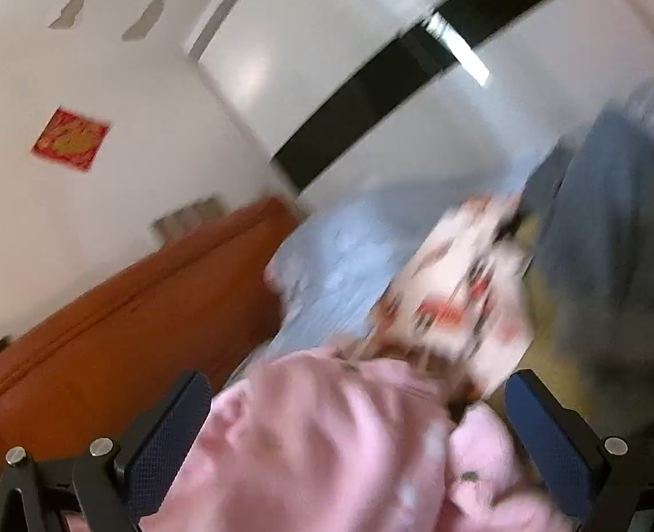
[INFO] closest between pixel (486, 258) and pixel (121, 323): Pixel (486, 258)
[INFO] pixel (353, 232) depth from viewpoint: 101.0 cm
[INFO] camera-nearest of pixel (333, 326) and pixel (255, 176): Pixel (333, 326)
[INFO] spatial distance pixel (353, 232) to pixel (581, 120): 117.9 cm
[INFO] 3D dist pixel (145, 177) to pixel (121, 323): 78.8 cm
